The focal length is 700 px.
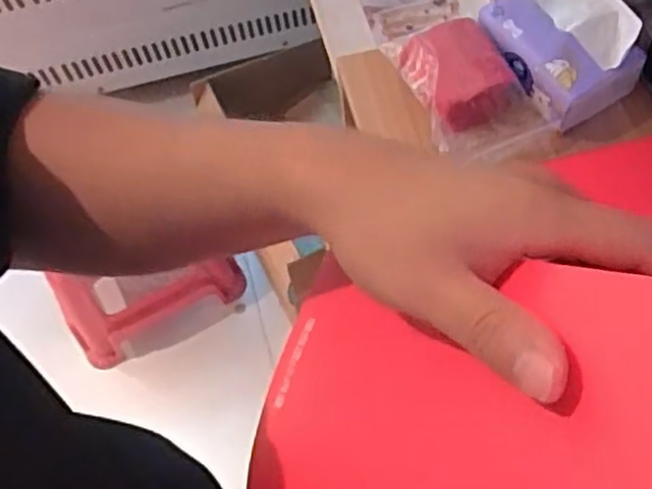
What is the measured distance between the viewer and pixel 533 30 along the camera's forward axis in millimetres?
606

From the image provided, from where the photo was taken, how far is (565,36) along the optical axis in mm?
602

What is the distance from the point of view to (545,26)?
60.4 centimetres

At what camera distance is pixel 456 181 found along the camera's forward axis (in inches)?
8.87

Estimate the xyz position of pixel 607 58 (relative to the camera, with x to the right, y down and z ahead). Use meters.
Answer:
(0.247, -0.162, 0.574)

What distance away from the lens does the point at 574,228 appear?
0.212 metres

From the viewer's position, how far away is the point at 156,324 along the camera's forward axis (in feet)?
4.549

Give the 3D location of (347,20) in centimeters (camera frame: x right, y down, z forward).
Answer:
(2.6, -25.9, 79.8)

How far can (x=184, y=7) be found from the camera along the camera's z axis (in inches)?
55.19

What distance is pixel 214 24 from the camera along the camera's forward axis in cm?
145.4

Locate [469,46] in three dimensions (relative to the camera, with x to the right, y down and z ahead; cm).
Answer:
(13.1, -18.1, 61.7)

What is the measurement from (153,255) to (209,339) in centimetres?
111.3

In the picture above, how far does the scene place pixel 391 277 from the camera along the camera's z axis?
0.231m
